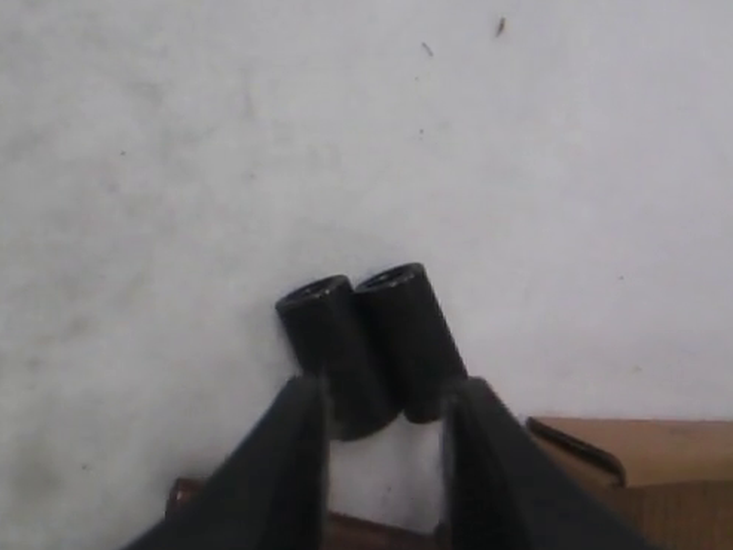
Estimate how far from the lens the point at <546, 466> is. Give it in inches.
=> Roughly 3.5 inches from the viewpoint.
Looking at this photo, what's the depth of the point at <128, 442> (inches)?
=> Somewhere near 6.5 inches.
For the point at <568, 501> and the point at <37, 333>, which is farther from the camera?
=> The farther one is the point at <37, 333>.
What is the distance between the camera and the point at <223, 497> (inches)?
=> Maybe 3.2 inches.
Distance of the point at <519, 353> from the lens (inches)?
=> Looks like 7.5 inches.
